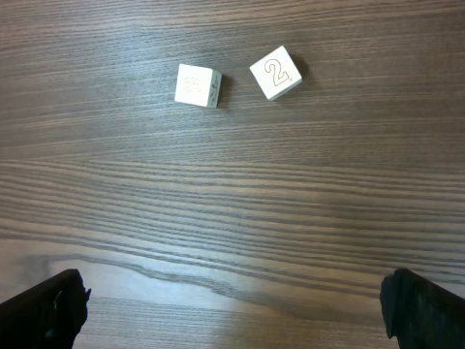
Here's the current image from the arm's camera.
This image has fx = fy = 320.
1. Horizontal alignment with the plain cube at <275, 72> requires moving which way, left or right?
right
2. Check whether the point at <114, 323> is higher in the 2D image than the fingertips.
no
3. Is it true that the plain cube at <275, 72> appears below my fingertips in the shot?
no
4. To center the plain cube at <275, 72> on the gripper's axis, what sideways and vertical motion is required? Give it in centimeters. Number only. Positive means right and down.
[2.8, -3.7]
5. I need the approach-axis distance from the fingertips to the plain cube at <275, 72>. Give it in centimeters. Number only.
17.9
